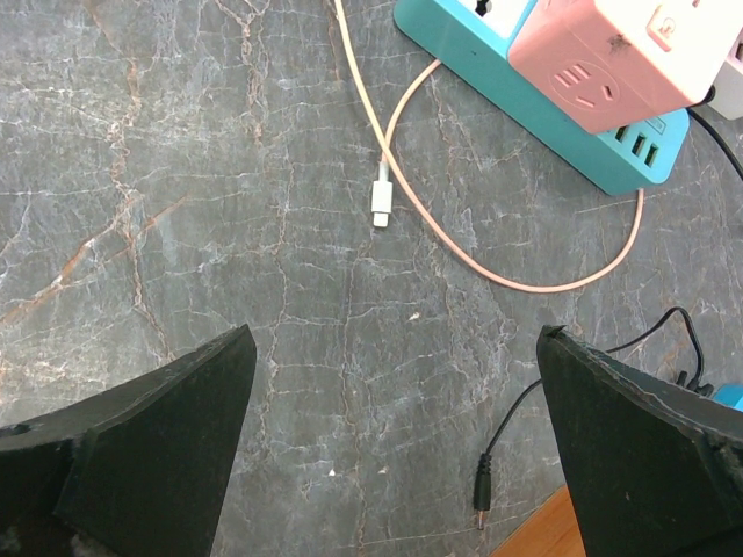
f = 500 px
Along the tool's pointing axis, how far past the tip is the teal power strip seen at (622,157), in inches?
4.8 in.

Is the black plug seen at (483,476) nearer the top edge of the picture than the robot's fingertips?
No.

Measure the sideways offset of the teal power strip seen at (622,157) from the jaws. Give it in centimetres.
Right 11.1 cm.

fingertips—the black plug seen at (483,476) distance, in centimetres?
13.3 cm.

